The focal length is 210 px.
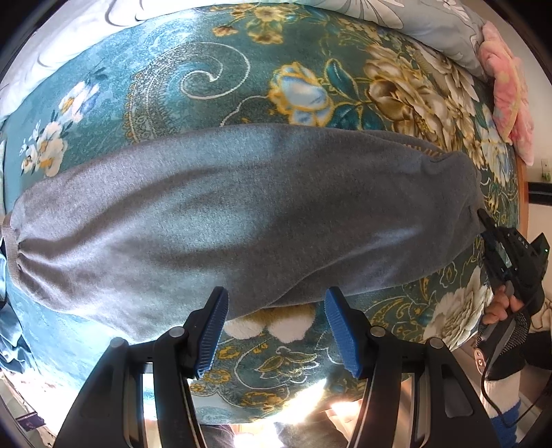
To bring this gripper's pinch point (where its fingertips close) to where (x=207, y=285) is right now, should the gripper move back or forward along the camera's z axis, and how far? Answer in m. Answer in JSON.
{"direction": "forward", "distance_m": 0.054}

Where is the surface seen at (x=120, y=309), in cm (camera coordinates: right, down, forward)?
(-16.7, 8.1, 17.4)

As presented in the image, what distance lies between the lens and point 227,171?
0.585ft

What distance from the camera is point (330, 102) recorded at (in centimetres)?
20.9

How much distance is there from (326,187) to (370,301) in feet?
0.498

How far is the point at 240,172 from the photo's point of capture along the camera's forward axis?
18.1cm

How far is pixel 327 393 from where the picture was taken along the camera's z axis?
243mm

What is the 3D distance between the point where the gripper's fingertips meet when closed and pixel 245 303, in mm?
72

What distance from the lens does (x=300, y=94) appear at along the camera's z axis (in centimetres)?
20.4

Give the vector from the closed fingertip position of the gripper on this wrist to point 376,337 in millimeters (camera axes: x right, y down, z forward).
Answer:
(40, 5, -62)

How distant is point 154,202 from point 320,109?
0.663 feet

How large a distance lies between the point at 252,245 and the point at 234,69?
207 millimetres

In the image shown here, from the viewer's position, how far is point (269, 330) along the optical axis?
0.700 feet

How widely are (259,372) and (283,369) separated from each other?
3.0 centimetres

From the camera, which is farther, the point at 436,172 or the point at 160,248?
the point at 436,172

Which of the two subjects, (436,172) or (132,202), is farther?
(436,172)

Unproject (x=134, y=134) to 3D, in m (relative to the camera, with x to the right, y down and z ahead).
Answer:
(-0.164, -0.118, 0.188)

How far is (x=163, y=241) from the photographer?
0.572 feet

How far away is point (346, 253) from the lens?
0.205 meters

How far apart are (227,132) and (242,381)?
280 mm

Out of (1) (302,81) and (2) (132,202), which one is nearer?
(2) (132,202)

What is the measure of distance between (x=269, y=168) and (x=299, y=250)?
0.080 meters

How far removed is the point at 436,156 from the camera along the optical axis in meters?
0.222

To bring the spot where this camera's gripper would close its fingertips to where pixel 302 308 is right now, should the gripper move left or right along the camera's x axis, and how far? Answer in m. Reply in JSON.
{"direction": "right", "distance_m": 0.030}

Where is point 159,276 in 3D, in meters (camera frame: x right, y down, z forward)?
(-0.108, 0.039, 0.177)
